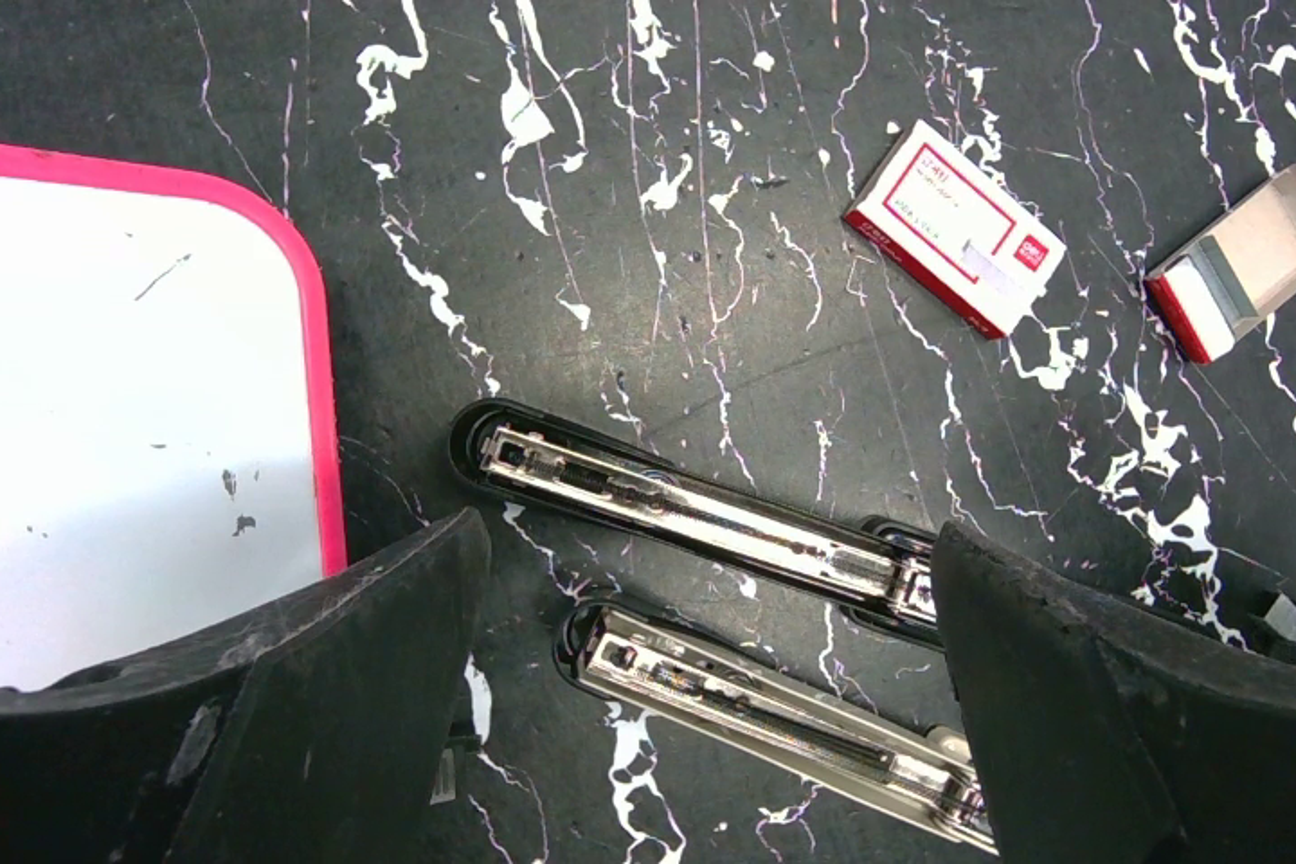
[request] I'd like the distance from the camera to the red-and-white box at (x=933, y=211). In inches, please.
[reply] That's 10.1 in.
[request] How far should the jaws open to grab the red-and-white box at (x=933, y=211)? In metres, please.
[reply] It's about 0.041 m across.
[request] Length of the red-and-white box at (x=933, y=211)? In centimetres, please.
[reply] 6.9 cm, roughly.
